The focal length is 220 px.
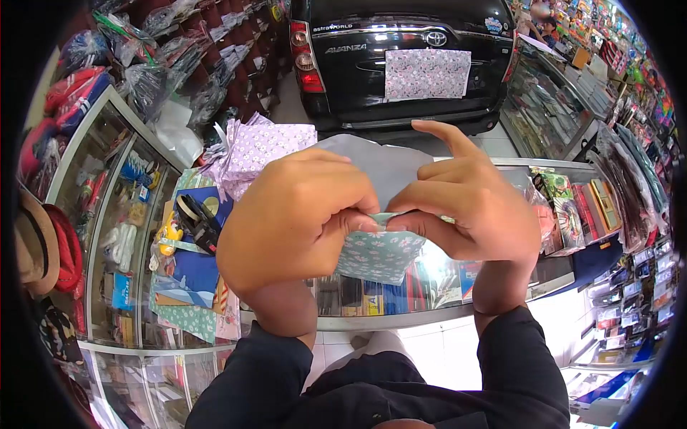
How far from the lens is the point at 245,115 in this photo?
149.4cm

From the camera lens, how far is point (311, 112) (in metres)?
1.24

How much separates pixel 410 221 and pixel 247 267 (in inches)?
4.99

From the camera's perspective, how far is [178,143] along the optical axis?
72.2cm

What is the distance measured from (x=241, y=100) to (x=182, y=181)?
45.61 inches

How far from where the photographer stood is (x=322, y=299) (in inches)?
23.56

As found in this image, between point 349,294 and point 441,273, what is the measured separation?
26.6 cm

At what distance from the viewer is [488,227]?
0.406 feet

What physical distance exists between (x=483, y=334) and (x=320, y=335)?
4.061 feet

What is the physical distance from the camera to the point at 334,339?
4.109ft

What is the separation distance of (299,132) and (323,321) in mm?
347

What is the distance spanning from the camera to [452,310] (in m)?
0.36

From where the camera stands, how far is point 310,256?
14.0 centimetres

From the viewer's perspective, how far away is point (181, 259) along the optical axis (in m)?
0.45

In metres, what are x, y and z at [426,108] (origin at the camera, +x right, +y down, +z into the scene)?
(0.623, -0.851, 1.615)

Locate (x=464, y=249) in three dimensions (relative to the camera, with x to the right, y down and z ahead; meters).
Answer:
(0.087, 0.030, 0.151)

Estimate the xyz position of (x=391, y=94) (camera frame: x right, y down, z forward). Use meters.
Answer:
(0.217, -0.630, 1.057)
